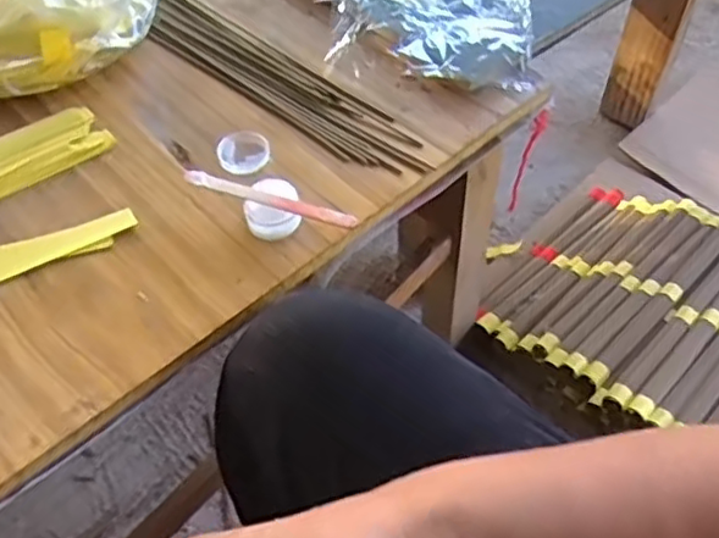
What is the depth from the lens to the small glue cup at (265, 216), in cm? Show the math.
Edges: (271, 178), (271, 241)
Real span parallel to the image plane: about 4.4 cm
Span in the image = 241 - 178 = 63 px
Focal length: about 740 px
Depth = focal length * real span / span in the image = 740 * 4.4 / 63 = 51.7 cm
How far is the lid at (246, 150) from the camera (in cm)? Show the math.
Edges: (216, 153), (270, 153)
Real span parallel to the image plane: about 4.1 cm
Span in the image = 270 - 216 = 54 px
Depth = focal length * real span / span in the image = 740 * 4.1 / 54 = 56.2 cm
